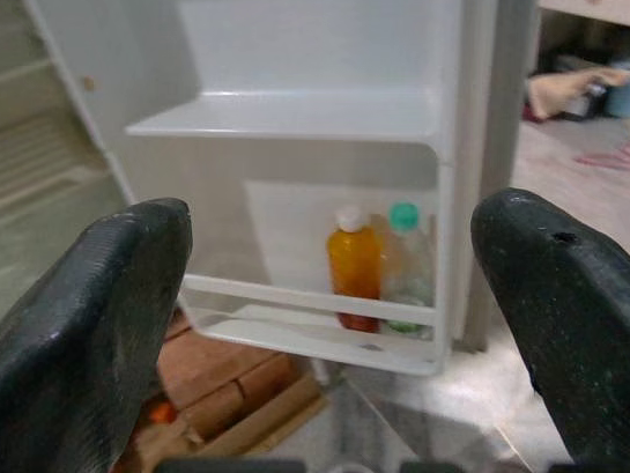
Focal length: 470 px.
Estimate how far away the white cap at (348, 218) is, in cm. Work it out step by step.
Real size: about 3.2 cm
Edges: (336, 218), (365, 218)
Size in the image = 365 - 336 = 29 px
Distance = focal length * real size / size in the image = 470 * 3.2 / 29 = 51.9 cm
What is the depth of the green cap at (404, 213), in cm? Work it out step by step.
Real size: about 3.0 cm
Edges: (404, 202), (404, 231)
Size in the image = 231 - 202 = 29 px
Distance = focal length * real size / size in the image = 470 * 3.0 / 29 = 48.6 cm
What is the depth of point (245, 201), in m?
0.59
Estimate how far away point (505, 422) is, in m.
0.80
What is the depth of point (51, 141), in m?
0.78
